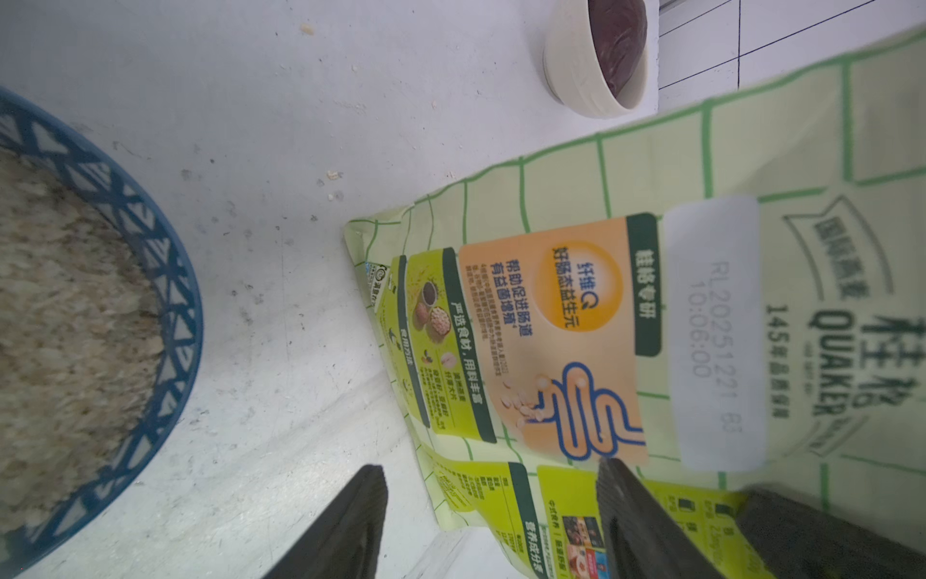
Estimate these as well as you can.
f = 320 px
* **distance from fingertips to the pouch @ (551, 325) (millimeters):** 46
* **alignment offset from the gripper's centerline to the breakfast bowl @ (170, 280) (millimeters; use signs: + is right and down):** (-92, -46)
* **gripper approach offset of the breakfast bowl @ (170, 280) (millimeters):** 26
